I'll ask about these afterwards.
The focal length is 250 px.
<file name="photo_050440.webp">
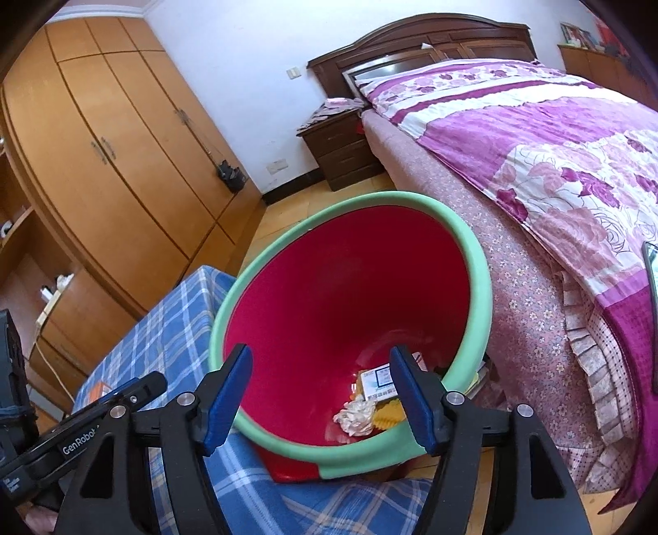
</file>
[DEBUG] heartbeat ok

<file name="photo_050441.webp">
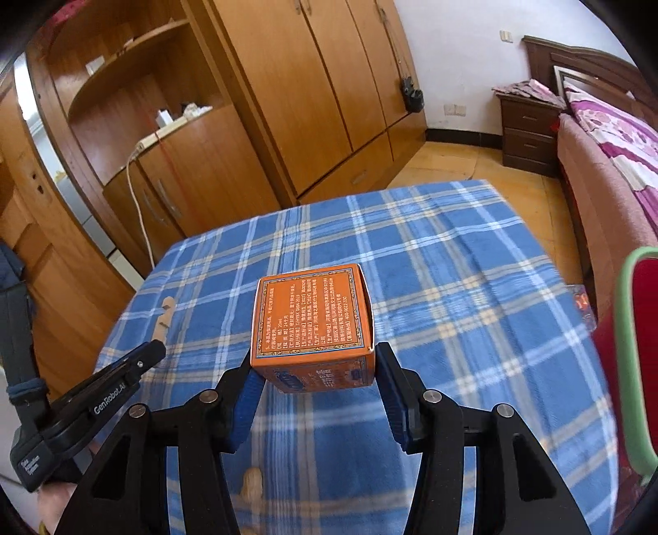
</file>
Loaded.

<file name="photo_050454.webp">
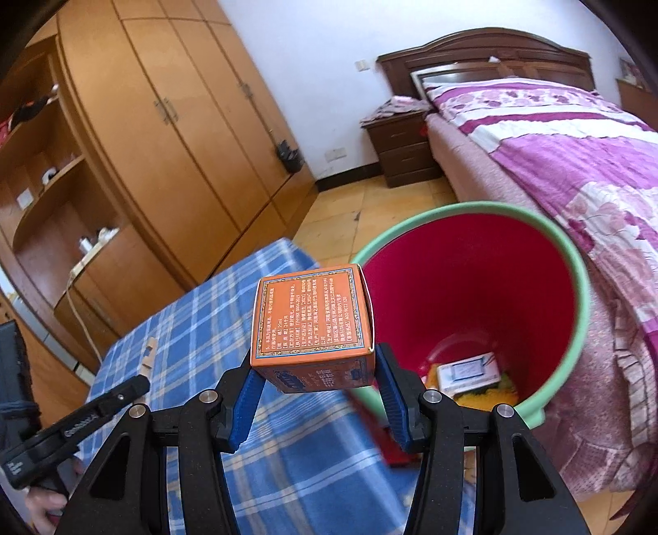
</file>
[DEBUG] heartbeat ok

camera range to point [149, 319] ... 486 millimetres.
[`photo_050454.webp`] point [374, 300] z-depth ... 289 millimetres.
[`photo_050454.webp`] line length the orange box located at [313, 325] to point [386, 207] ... 1614 millimetres.
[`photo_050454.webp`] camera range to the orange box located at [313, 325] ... 97 millimetres.
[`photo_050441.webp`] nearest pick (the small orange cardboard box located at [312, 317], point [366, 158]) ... The small orange cardboard box located at [312, 317].
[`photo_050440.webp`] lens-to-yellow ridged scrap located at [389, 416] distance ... 273 millimetres.
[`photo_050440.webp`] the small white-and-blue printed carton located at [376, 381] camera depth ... 315 millimetres.
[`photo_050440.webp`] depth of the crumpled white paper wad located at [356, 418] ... 280 millimetres.
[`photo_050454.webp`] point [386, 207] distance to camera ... 1573 millimetres.
